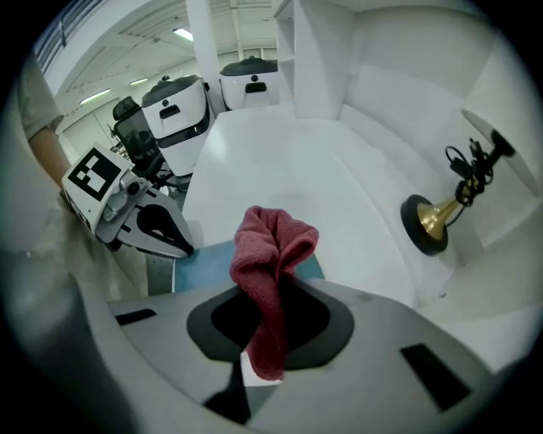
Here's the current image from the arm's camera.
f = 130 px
<question>Point (x=181, y=146) vs the notebook near (x=204, y=264): is the first one nearer the camera? (Y/N)</question>
<answer>N</answer>
<question>Would you say the cloth near (x=271, y=246) is behind point (x=209, y=131), depth-wise, from the camera's view? (Y/N)</question>
<answer>N</answer>
<question>Check whether the distance from the camera to point (x=208, y=175) is below 10 cm. (Y/N)</question>
<answer>N</answer>
<question>Tell me: point (x=322, y=271) or point (x=309, y=247), which is nearer the camera?</question>
<answer>point (x=309, y=247)</answer>
<question>From where this photo was taken, how far away is point (x=277, y=164)?</question>
<answer>approximately 30.0 cm</answer>
